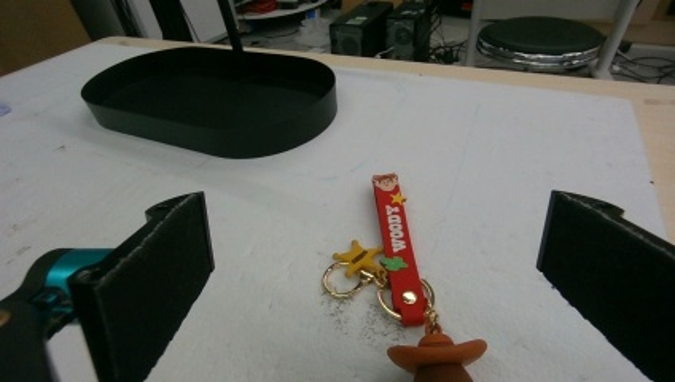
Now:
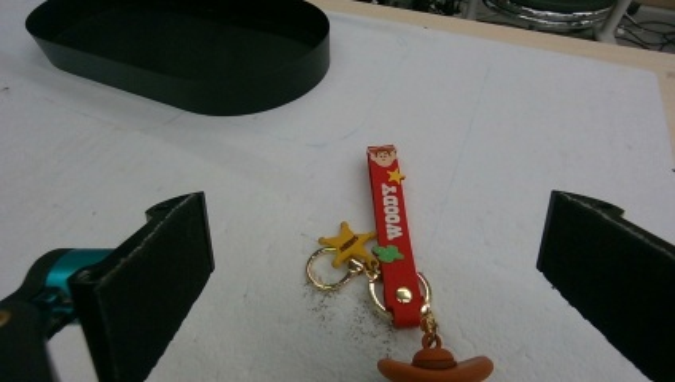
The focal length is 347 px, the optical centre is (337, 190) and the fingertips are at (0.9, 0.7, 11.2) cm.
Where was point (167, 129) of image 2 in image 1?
[198, 172]
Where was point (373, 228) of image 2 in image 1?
[380, 243]
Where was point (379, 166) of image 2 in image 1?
[383, 191]
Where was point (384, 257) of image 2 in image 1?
[390, 266]
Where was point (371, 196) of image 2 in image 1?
[377, 217]
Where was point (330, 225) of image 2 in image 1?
[342, 244]
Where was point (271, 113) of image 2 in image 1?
[287, 154]
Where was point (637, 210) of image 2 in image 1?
[628, 216]
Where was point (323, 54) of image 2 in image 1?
[331, 102]
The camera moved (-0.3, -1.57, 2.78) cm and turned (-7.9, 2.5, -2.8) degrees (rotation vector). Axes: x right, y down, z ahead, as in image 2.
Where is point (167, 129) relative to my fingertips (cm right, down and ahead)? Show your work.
In image 1: (198, 172)
Lens distortion: small
With the camera's turn undone = (198, 172) rotated by (7.9, -2.5, 2.8) degrees = (180, 115)
Parallax in y = 115 − 129 = -14 px
Pixels from centre = 115 − 190 = -75 px
Depth = (focal length × move down − pixels from centre × move ahead) ÷ parallax = (347 × (-1.57) − (-75) × 2.78) ÷ (-14) = (-544.79 − (-208.5)) ÷ (-14) = -336.29 ÷ (-14) = 24.0 cm
Right of the camera = (x − centre x) × depth ÷ focal length = (167 − 337) × 24.0 ÷ 347 = -11.8 cm
Down from the camera = (y − centre y) × depth ÷ focal length = (129 − 190) × 24.0 ÷ 347 = -4.2 cm
Offset = (right, down, depth) − fingertips = (-11.8, -4.2, 24.0) − (0.9, 0.7, 11.2) = (-12.7, -4.9, 12.8) cm
If I closed now, would that point be between the fingertips? no
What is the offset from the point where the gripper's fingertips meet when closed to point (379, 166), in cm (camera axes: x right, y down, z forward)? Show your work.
In image 1: (383, 191)
Lens distortion: small
With the camera's turn undone = (383, 191) rotated by (7.9, -2.5, 2.8) degrees = (369, 145)
Parallax in y = 145 − 166 = -21 px
Pixels from centre = 145 − 190 = -45 px
Depth = (focal length × move down − pixels from centre × move ahead) ÷ parallax = (347 × (-1.57) − (-45) × 2.78) ÷ (-21) = (-544.79 − (-125.1)) ÷ (-21) = -419.69 ÷ (-21) = 20.0 cm
Right of the camera = (x − centre x) × depth ÷ focal length = (379 − 337) × 20.0 ÷ 347 = 2.4 cm
Down from the camera = (y − centre y) × depth ÷ focal length = (166 − 190) × 20.0 ÷ 347 = -1.4 cm
Offset = (right, down, depth) − fingertips = (2.4, -1.4, 20.0) − (0.9, 0.7, 11.2) = (1.5, -2.1, 8.8) cm
If I closed now, would that point be between the fingertips? no
